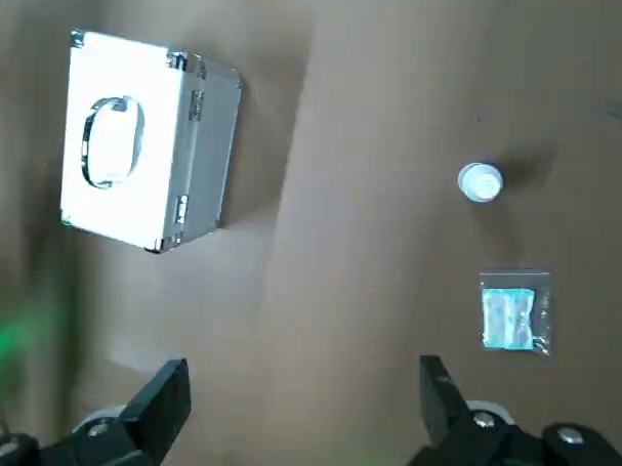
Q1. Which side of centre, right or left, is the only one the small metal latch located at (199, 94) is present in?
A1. Left.

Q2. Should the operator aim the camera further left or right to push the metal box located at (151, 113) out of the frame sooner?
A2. Right.

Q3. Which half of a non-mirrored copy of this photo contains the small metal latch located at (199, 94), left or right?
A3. Left.

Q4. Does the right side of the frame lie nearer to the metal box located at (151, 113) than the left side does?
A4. No.

